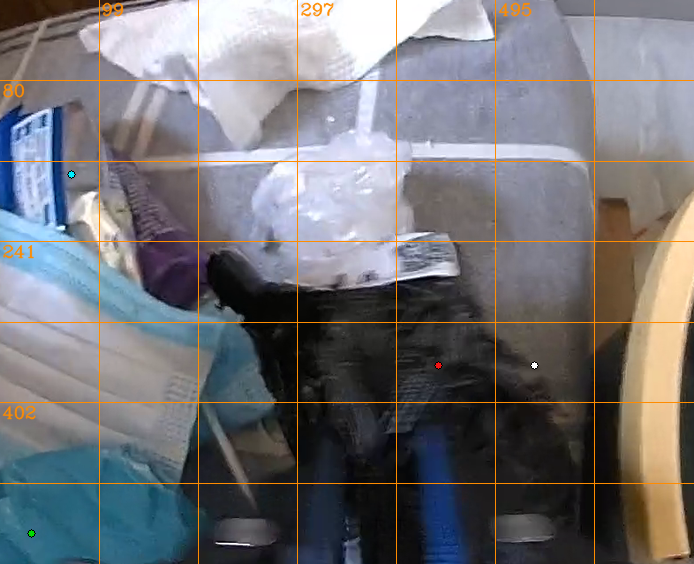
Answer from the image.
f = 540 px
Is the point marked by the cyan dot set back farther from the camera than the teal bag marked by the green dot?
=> Yes.
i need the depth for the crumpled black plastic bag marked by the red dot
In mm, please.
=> 125mm.
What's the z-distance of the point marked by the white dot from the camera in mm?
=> 193mm.
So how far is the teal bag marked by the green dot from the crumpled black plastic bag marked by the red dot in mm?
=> 131mm.
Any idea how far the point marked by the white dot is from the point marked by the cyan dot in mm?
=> 193mm.
